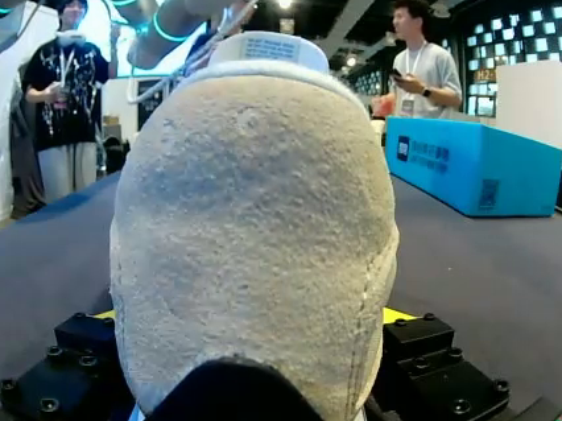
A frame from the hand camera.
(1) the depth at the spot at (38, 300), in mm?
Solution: 132
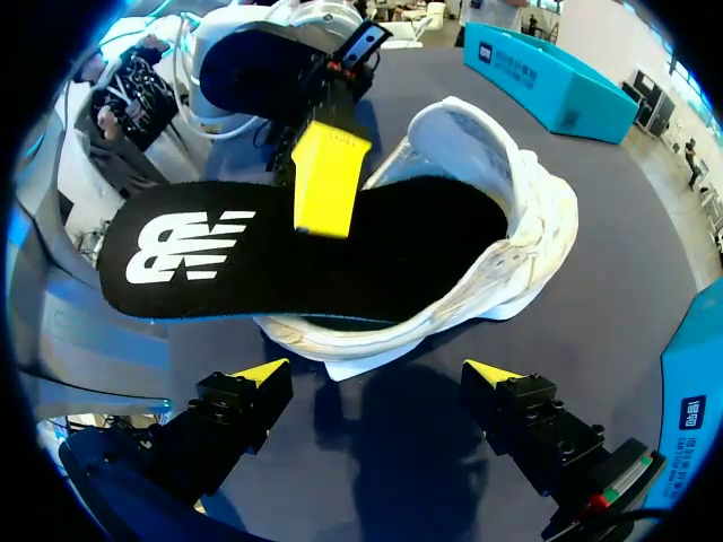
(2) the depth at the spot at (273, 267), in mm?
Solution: 79
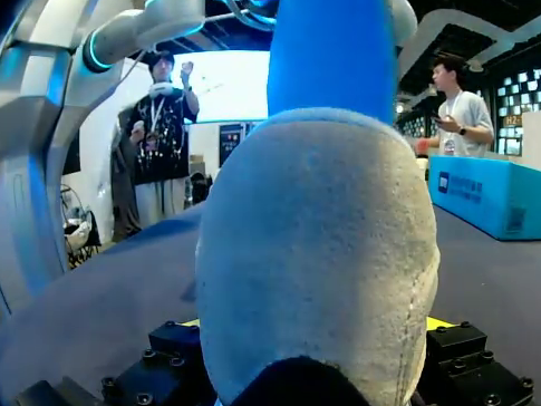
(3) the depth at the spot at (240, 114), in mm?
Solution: 1844
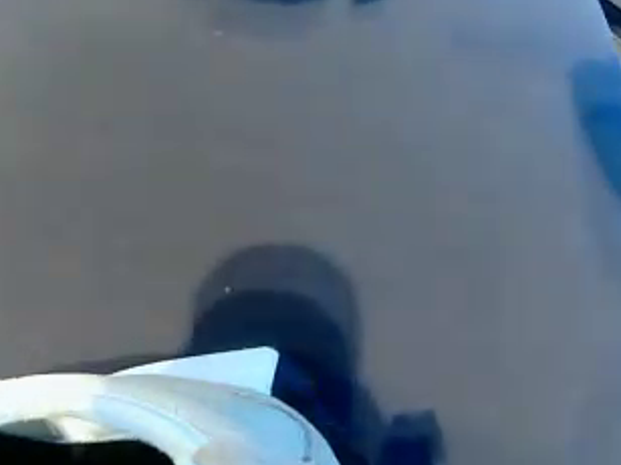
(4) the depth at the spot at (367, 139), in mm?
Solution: 203
